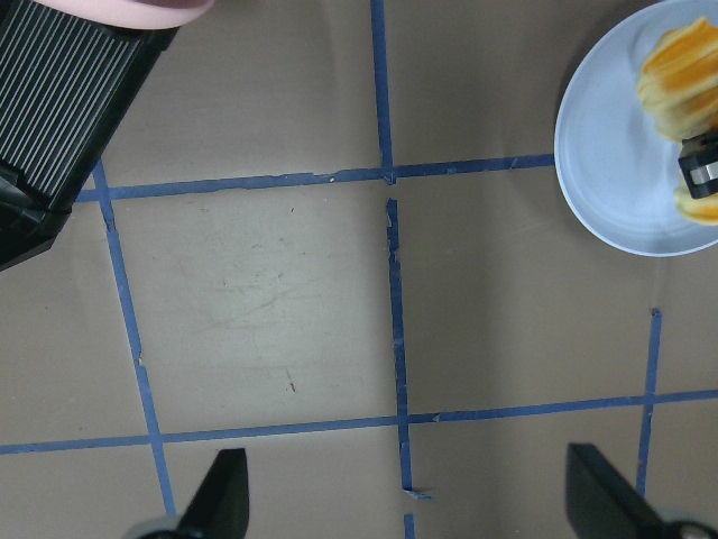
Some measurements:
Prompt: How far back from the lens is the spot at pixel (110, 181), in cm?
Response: 43.5 cm, roughly.

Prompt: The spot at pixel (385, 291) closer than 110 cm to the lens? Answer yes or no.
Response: Yes

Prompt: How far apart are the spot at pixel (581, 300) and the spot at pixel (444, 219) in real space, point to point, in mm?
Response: roughly 152 mm

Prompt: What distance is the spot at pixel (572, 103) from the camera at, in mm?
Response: Somewhere near 422 mm.

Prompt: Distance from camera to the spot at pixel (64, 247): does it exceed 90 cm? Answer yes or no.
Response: No

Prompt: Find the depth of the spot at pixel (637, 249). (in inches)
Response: Estimated at 17.9 in.

